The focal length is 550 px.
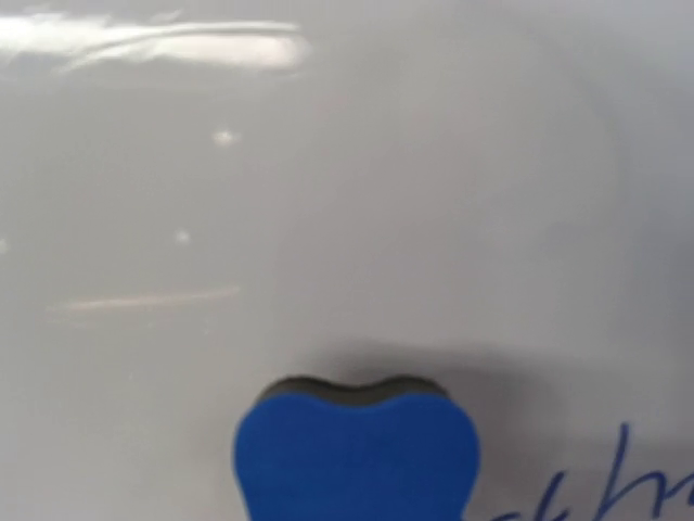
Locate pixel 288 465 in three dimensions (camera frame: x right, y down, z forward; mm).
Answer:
(-8, 31, 82)

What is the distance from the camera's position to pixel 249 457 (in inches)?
3.20

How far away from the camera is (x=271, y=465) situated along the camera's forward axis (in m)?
0.08

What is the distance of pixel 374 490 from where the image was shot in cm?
8.3

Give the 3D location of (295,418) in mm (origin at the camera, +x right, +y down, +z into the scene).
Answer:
(-7, 24, 83)

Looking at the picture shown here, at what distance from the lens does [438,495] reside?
8.4 cm

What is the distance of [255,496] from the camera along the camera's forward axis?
0.08m

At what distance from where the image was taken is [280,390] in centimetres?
8.9

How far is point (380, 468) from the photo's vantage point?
0.08m

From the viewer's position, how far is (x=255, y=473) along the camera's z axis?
0.266 ft

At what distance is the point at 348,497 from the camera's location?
0.08 metres
